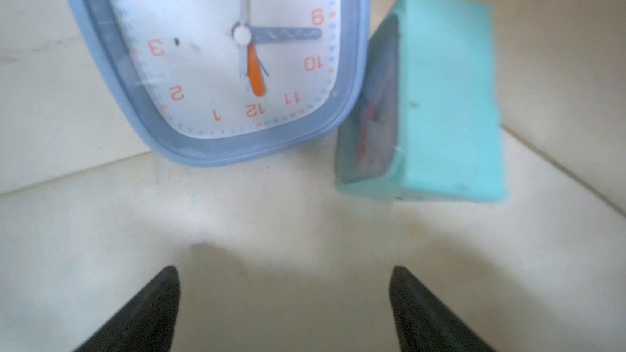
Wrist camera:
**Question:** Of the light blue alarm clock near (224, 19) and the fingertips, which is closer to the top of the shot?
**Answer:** the light blue alarm clock near (224, 19)

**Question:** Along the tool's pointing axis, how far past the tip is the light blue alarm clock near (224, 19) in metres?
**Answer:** 0.034

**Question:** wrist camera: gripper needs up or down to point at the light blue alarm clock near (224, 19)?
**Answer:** up

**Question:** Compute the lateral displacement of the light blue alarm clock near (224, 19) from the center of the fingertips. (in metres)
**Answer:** 0.023 left

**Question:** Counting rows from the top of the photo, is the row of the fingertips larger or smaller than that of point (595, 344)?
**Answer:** smaller

